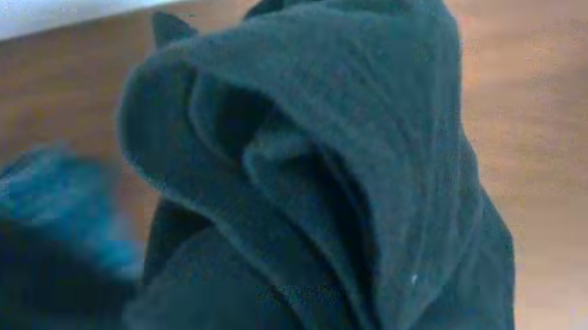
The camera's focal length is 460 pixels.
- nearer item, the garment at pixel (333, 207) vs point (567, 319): garment at pixel (333, 207)
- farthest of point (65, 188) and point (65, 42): point (65, 42)
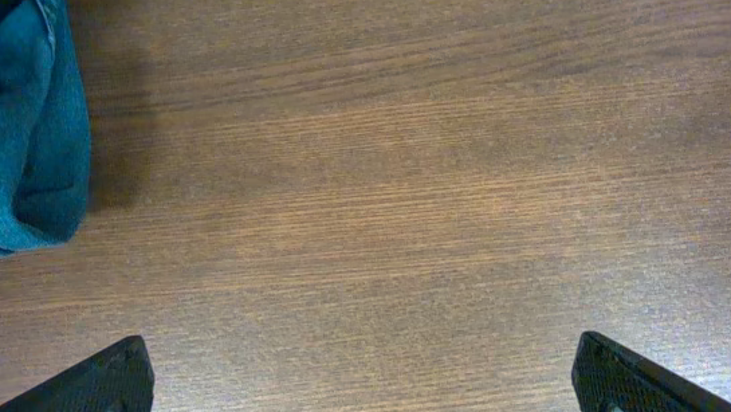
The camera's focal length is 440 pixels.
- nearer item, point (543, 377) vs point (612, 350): point (612, 350)
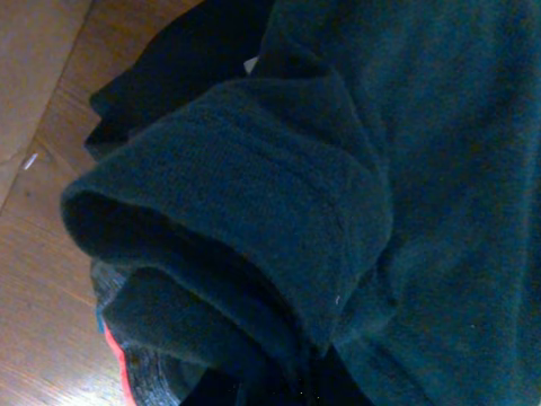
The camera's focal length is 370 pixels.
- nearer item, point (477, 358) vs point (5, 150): point (477, 358)
